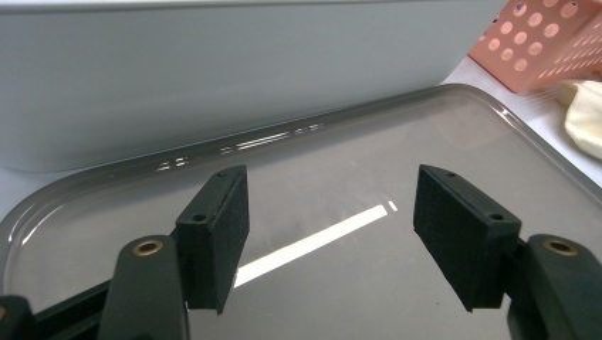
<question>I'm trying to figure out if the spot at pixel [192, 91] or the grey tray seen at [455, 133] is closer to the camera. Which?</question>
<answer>spot at pixel [192, 91]</answer>
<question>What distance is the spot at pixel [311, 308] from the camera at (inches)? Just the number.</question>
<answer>4.8</answer>
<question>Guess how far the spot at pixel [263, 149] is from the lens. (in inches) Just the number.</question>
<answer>6.5</answer>
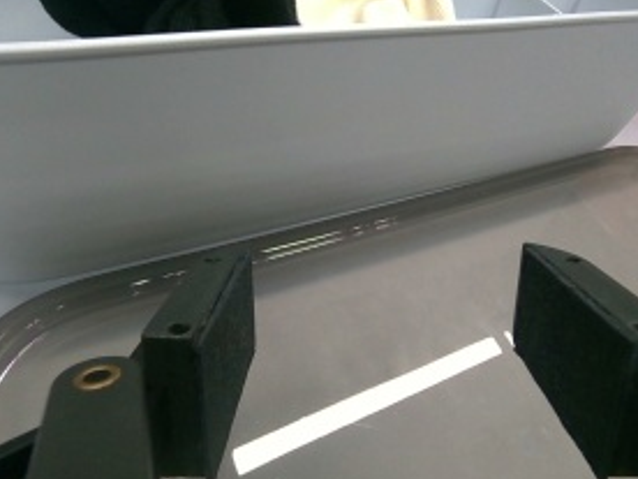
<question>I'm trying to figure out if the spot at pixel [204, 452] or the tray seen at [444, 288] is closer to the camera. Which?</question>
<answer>spot at pixel [204, 452]</answer>
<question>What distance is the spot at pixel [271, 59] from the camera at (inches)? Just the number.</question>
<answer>4.6</answer>
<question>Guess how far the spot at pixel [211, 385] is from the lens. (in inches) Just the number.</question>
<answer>2.8</answer>
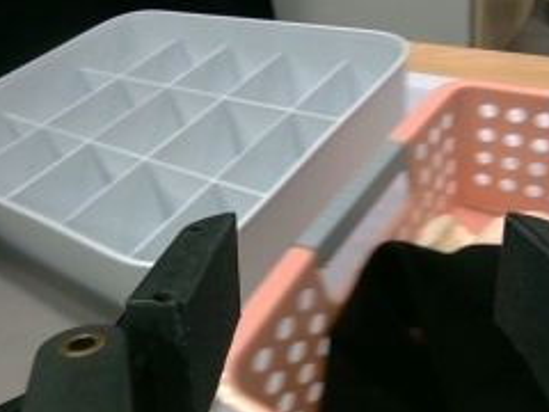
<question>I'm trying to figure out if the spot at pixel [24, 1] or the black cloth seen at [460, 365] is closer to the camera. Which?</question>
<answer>black cloth seen at [460, 365]</answer>
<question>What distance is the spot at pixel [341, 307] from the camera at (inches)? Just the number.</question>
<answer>8.5</answer>
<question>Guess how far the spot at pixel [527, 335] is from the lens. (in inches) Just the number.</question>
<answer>3.4</answer>
